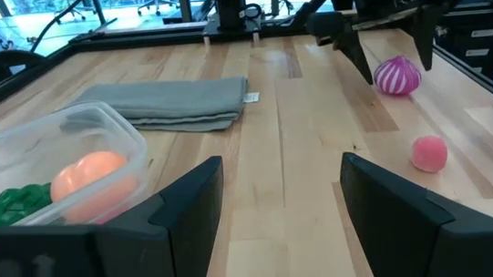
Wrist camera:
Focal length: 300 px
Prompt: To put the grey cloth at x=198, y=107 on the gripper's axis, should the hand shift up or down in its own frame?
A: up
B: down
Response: B

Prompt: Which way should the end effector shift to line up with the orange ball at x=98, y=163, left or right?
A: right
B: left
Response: B

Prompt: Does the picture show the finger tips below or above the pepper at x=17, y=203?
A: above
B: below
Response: A

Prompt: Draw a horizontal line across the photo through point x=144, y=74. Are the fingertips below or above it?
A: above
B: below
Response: B

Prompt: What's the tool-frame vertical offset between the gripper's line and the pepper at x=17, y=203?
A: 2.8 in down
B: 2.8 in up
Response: A

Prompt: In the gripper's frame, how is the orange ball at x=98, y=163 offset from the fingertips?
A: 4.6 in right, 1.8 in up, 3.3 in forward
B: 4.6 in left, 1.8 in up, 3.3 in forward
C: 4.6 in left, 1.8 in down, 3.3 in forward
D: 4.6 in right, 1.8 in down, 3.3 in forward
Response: C

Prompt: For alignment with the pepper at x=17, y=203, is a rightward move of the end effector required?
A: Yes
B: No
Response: B

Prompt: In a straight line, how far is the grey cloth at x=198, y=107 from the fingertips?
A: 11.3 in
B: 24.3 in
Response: A

